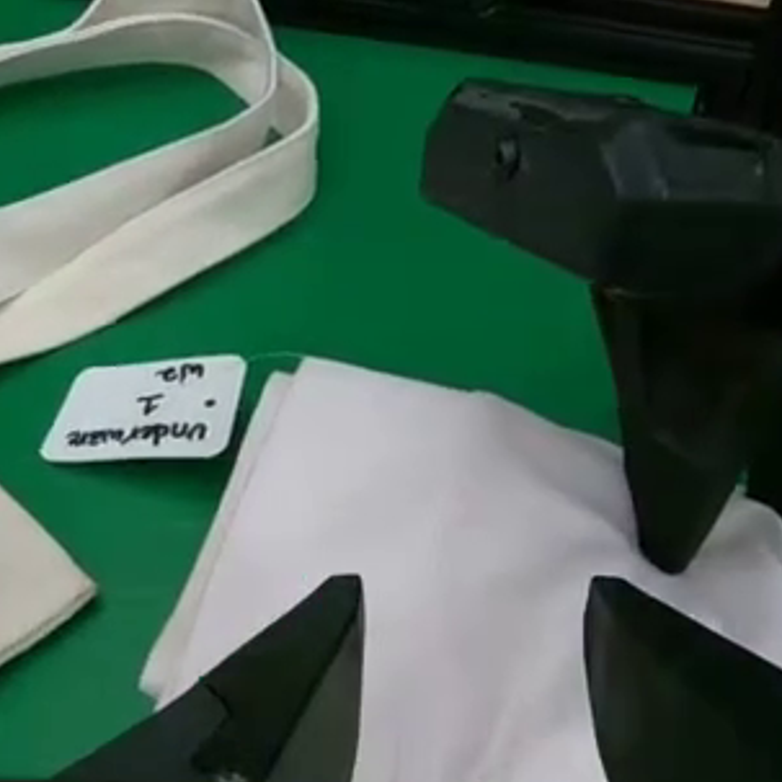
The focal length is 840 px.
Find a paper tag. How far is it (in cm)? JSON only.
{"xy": [153, 409], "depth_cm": 22.0}
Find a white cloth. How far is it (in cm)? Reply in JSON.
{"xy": [411, 486], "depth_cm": 19.7}
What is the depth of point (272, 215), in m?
0.280
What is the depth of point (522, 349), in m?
0.258
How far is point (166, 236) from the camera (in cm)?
26.1
